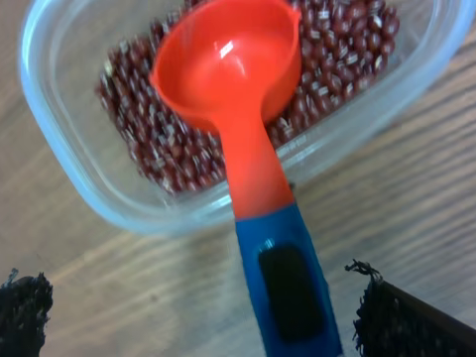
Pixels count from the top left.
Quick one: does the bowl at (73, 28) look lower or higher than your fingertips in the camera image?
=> In the camera image, the bowl at (73, 28) appears higher than the fingertips.
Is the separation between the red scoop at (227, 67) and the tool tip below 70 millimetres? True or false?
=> false
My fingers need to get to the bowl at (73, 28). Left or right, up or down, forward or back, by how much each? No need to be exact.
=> Estimate: 59 millimetres to the left, 72 millimetres up and 80 millimetres forward.
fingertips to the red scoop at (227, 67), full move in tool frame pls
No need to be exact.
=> The hand-frame displacement from the fingertips to the red scoop at (227, 67) is 9 millimetres to the right, 55 millimetres up and 92 millimetres forward.
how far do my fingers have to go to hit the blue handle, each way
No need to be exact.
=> It's 22 millimetres to the right, 6 millimetres up and 2 millimetres back.
